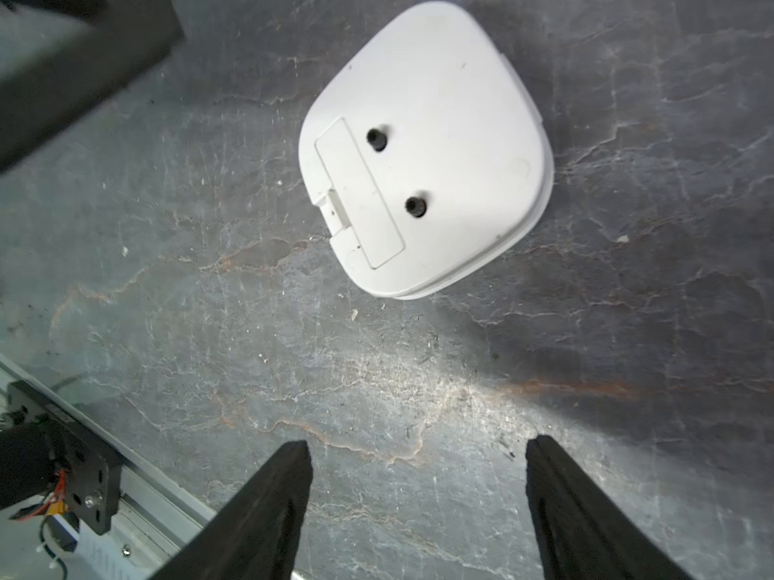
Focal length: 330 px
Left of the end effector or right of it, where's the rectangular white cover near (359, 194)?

Easy: left.

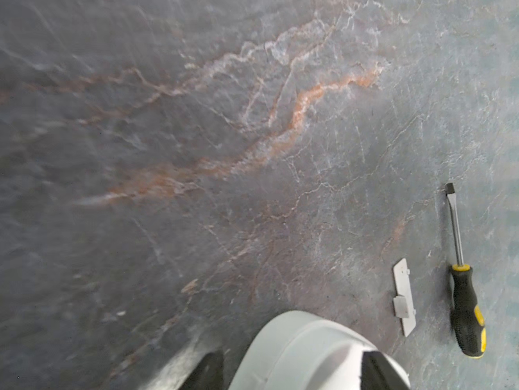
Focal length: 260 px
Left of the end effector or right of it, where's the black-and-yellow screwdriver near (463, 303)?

Easy: right.

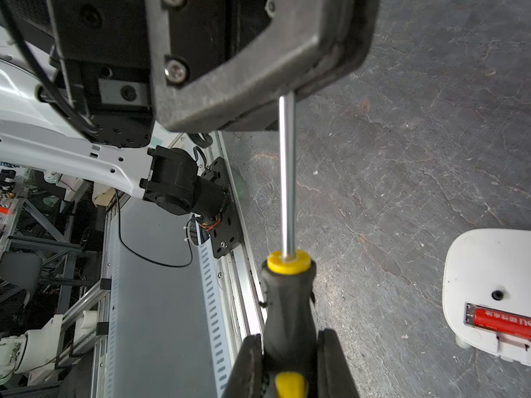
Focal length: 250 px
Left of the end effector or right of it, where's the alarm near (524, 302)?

Easy: right.

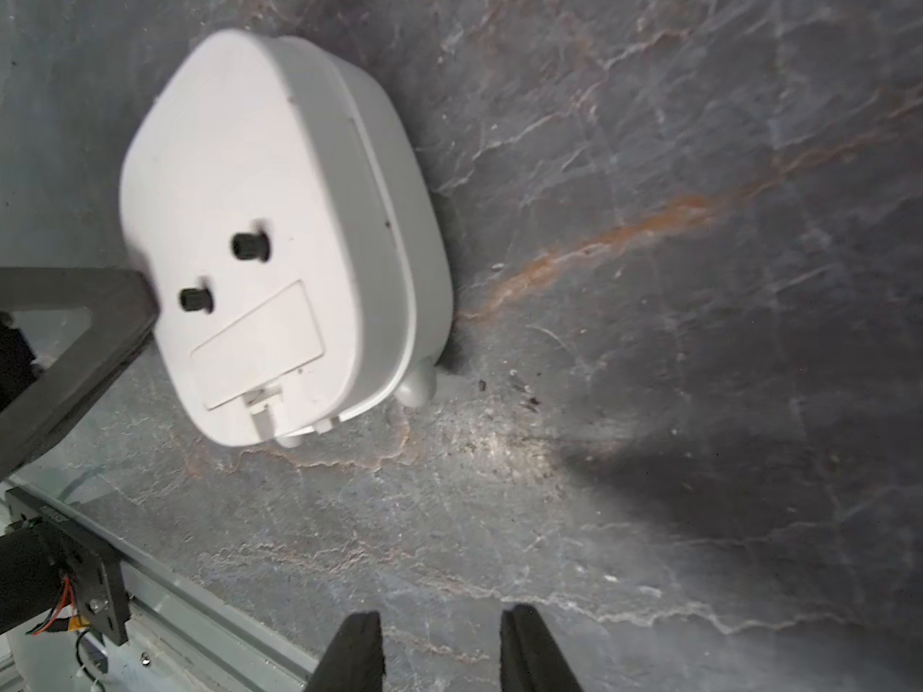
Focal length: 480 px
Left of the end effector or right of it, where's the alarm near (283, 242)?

Easy: left.

